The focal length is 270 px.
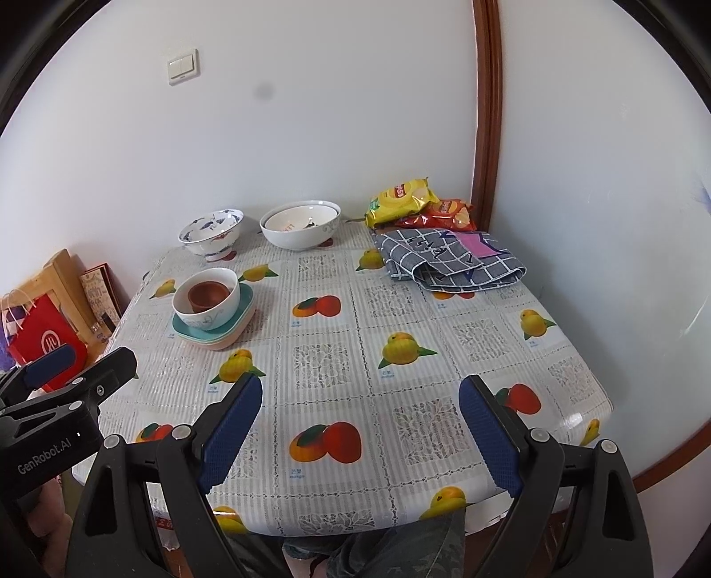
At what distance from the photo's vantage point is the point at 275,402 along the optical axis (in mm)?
327

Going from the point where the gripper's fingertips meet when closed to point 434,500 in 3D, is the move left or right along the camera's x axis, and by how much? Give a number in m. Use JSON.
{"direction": "right", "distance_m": 0.077}

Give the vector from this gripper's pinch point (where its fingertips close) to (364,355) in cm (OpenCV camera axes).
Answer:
(0.4, 3.7, 25.7)

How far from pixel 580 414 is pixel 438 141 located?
72.9 cm

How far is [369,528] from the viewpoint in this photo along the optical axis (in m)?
0.217

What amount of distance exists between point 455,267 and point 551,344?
0.754 ft

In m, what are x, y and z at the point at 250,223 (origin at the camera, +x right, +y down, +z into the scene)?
(-0.315, -0.227, 0.712)

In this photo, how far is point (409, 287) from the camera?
1.617ft

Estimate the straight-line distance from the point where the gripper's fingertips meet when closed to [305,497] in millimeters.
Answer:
208

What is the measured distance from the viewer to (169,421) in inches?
11.38

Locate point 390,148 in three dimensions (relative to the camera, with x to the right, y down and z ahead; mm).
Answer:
(80, -418, 656)

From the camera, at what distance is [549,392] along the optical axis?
1.012 ft

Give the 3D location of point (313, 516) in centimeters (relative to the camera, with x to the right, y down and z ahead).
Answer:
(-4.9, 22.2, 21.8)

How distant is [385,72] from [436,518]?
0.880 m

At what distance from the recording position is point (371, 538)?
22.3 centimetres

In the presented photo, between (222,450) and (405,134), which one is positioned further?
(405,134)

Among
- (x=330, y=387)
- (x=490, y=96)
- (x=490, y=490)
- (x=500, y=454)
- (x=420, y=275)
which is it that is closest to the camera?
(x=500, y=454)

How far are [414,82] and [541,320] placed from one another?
0.652 m

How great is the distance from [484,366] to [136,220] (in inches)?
38.47

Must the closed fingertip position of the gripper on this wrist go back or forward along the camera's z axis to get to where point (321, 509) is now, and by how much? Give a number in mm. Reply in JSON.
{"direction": "forward", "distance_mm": 95}

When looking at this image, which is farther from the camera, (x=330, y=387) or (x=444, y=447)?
(x=330, y=387)

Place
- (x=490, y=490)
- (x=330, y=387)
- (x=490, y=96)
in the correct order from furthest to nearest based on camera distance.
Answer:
(x=490, y=96), (x=330, y=387), (x=490, y=490)

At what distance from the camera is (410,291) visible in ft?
1.587

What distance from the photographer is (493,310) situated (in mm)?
443

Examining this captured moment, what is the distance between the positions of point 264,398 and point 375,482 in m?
0.178

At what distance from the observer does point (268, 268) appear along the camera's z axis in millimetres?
550
